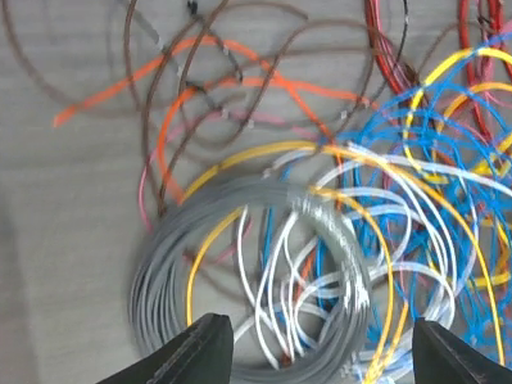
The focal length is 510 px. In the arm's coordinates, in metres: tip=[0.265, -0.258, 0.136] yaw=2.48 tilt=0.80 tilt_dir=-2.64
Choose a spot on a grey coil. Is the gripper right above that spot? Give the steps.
Grey coil: at (158, 288)
Where the gripper would land: (233, 270)
Error right in the picture ≈ -0.037 m
Error up in the picture ≈ -0.005 m
Picture right, in the arm's axes = (cos(yaw), sin(yaw)) = (cos(2.48), sin(2.48)) = (-0.789, 0.614)
Picture up, in the arm's axes = (-sin(yaw), cos(yaw)) = (-0.614, -0.789)
Move = error right · picture right + error up · picture up = -0.037 · (-0.789, 0.614) + (-0.005) · (-0.614, -0.789) = (0.032, -0.019) m
Goal = tip + move = (0.265, -0.258) + (0.032, -0.019) = (0.297, -0.277) m
Length of the move = √(0.032² + (-0.019)²) = 0.037 m
Lined up (within 0.02 m)? 0.037 ≥ 0.02, so no
